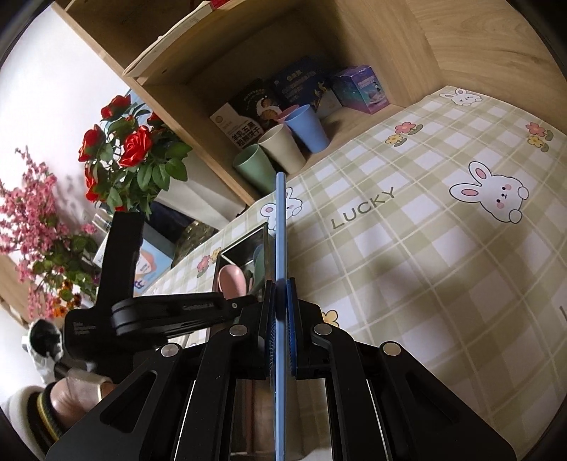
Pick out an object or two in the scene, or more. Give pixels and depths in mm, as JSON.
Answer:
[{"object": "steel box", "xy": [245, 248], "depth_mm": 318}, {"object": "blue chopstick", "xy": [281, 227], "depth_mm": 144}]

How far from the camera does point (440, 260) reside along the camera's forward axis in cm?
15.7

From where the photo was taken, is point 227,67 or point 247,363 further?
point 227,67

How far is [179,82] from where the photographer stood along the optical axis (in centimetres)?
44.2

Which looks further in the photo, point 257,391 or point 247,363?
point 257,391

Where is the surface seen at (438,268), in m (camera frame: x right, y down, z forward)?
(0.140, 0.029, 0.154)

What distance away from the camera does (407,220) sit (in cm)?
20.5

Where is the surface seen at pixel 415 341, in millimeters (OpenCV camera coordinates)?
(106, 83, 132)

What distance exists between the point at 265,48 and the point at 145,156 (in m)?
0.529

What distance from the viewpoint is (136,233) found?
0.141 m

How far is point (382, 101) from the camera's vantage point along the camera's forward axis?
1.389ft

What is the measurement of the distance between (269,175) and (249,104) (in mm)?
226

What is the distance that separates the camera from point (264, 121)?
53.7 centimetres

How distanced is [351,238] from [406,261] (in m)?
0.076

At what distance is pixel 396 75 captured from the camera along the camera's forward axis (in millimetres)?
314

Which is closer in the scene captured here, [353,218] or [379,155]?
[353,218]

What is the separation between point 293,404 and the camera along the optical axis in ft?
0.496

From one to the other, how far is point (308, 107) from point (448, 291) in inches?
17.04
